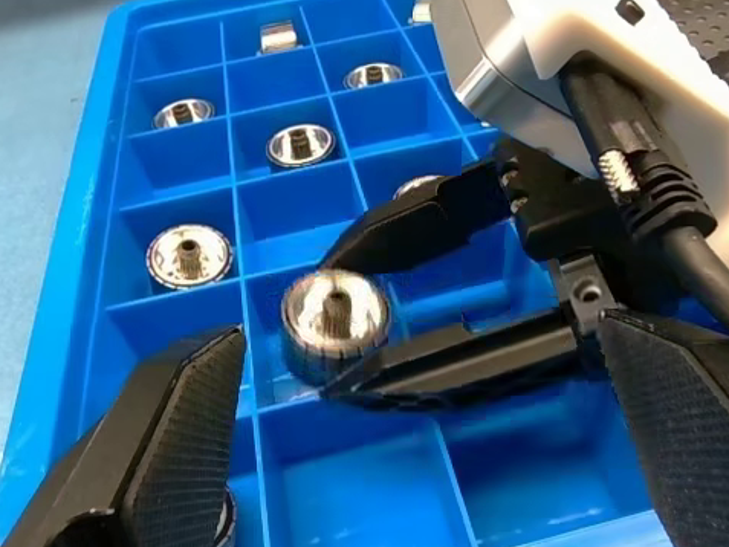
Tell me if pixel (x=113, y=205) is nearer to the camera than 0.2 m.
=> nope
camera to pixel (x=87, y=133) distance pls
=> 0.267 m, roughly.
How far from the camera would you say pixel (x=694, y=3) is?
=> It's roughly 0.384 m from the lens.
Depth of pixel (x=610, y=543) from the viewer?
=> Around 0.137 m.
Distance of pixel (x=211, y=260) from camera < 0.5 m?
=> yep
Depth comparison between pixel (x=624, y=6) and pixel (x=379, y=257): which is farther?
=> Pixel (x=379, y=257) is the more distant one.
